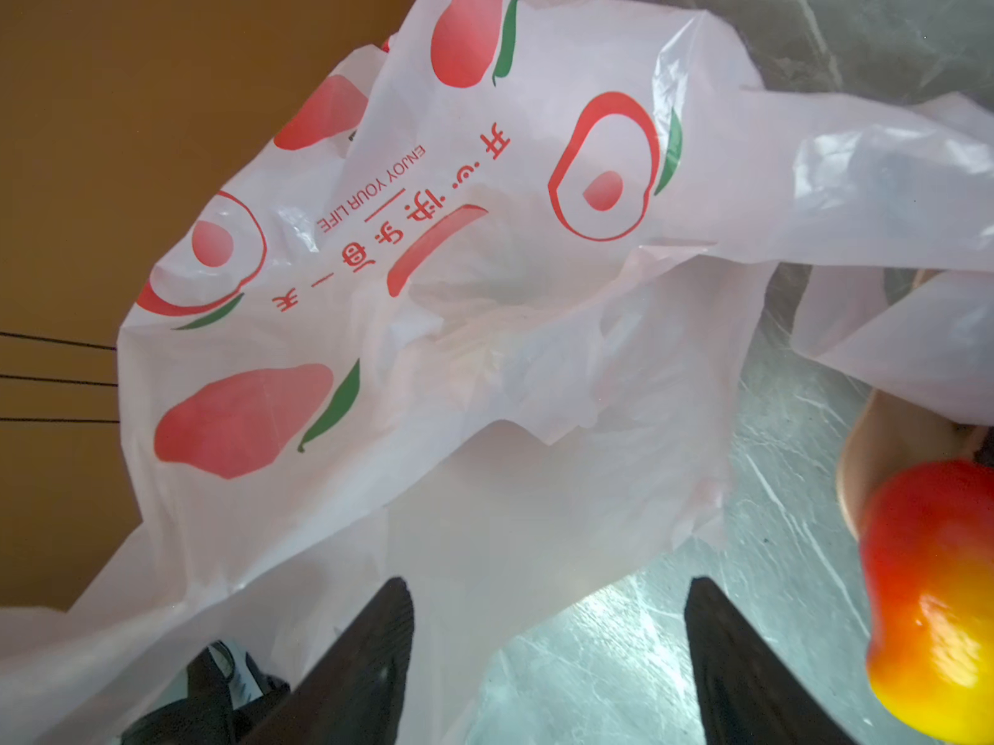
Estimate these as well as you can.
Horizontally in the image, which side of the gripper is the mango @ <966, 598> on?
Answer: right
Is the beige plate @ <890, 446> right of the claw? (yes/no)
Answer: yes
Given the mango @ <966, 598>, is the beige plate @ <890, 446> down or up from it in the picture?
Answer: up
